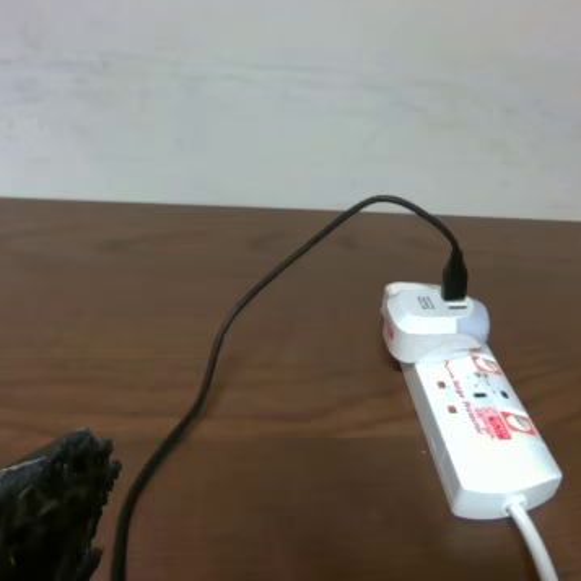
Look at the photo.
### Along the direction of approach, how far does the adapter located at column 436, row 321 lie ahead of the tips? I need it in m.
0.235 metres

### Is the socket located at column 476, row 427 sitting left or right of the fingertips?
right

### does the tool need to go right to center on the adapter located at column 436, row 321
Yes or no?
yes

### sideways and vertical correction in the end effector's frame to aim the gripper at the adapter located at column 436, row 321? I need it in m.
0.050 metres to the right, 0.095 metres down

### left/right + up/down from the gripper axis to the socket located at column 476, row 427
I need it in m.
0.067 metres to the right, 0.128 metres down

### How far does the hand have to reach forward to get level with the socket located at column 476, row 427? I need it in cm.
17.0 centimetres

